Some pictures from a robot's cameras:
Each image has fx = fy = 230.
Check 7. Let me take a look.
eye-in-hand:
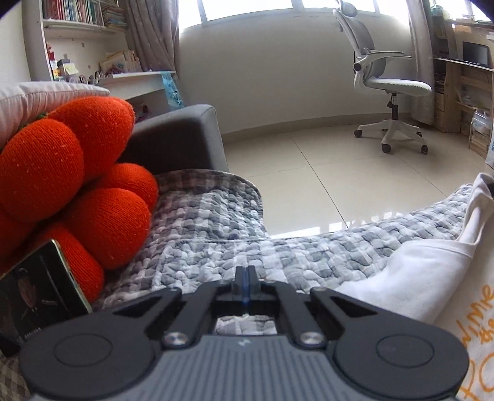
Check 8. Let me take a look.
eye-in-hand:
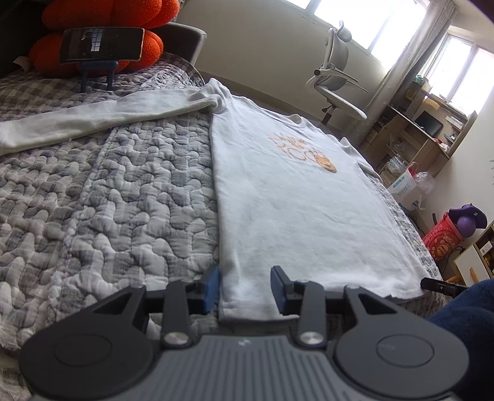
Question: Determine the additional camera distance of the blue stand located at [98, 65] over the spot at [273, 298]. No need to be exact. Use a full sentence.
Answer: From the camera, the blue stand located at [98, 65] is more distant than the spot at [273, 298] by 113 mm.

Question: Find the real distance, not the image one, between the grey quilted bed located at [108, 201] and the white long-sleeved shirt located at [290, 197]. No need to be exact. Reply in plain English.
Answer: Straight-line distance, the grey quilted bed located at [108, 201] to the white long-sleeved shirt located at [290, 197]: 193 mm.

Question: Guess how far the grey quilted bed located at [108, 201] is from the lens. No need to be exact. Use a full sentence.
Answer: The grey quilted bed located at [108, 201] lies at roughly 169 mm from the camera.

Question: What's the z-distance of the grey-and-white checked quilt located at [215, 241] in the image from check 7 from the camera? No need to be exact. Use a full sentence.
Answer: The camera's distance to the grey-and-white checked quilt located at [215, 241] in the image from check 7 comes out to 308 mm.

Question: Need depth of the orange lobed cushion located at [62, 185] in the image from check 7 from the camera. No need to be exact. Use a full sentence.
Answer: The range from the camera to the orange lobed cushion located at [62, 185] in the image from check 7 is 193 mm.

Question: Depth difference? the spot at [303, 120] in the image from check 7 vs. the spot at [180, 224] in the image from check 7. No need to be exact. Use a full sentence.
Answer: Compared with the spot at [180, 224] in the image from check 7, the spot at [303, 120] in the image from check 7 is farther from the lens by 1461 mm.

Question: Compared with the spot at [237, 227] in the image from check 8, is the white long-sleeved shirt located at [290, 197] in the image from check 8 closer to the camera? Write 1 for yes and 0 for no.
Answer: 0

